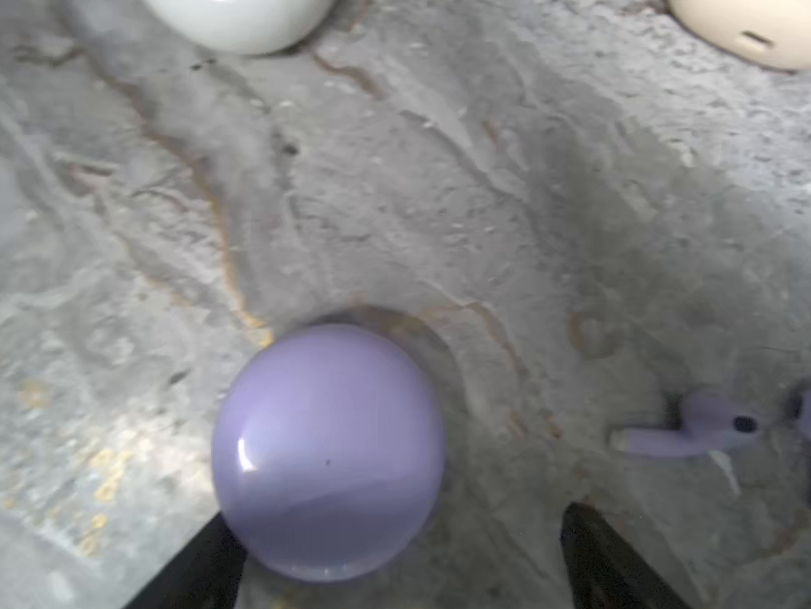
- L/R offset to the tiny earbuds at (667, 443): right: 6.9 cm
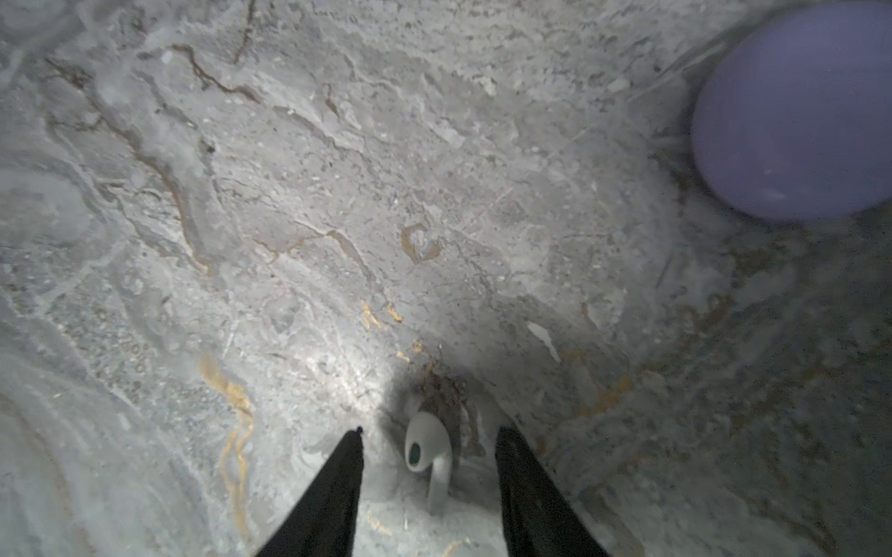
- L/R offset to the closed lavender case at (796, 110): right: 8.9 cm
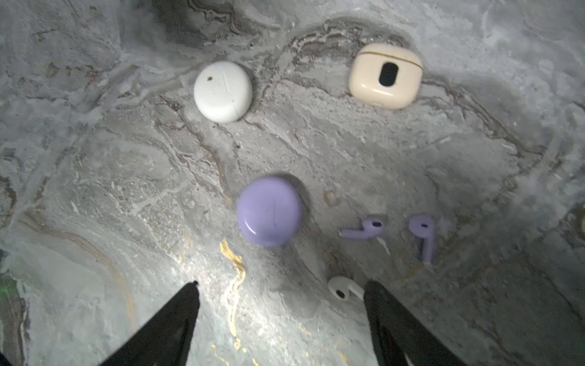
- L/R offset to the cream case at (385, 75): right: 8.1 cm
